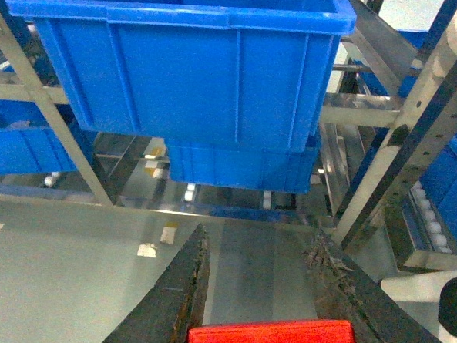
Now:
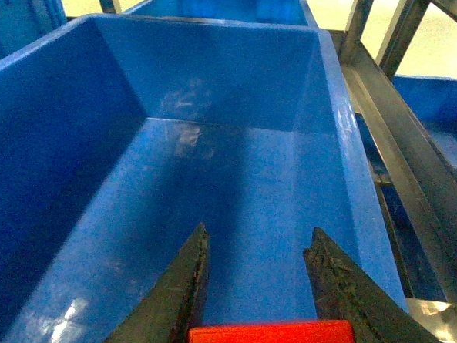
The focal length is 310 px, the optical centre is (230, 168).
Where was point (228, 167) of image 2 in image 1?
hidden
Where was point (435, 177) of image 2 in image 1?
[402, 62]
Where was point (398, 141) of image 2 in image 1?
[378, 53]
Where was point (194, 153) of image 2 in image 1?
hidden
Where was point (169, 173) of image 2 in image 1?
hidden
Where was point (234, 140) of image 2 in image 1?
hidden
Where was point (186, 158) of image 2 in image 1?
hidden
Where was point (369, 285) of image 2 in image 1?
on the gripper
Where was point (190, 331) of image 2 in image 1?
on the gripper
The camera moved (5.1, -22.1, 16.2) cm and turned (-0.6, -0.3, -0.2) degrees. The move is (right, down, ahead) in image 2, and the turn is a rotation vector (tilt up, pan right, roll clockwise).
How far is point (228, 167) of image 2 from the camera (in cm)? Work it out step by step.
In image 1: hidden, so can't triangulate
Estimated depth ≈ 46.0 cm
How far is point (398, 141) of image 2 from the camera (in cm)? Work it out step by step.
In image 1: (378, 53)
Lens distortion: small
Without the rotation = (378, 53) rotated by (0.6, 0.3, 0.2) degrees = (381, 50)
Shift in y = 50 - 141 = -91 px
Pixels from centre = 50 - 168 = -118 px
Depth = (focal length × move down - pixels from centre × move ahead) / shift = (310 × (-22.1) - (-118) × 16.2) / (-91) = (-6851 - (-1911.6)) / (-91) = -4939.4 / (-91) = 54.3 cm
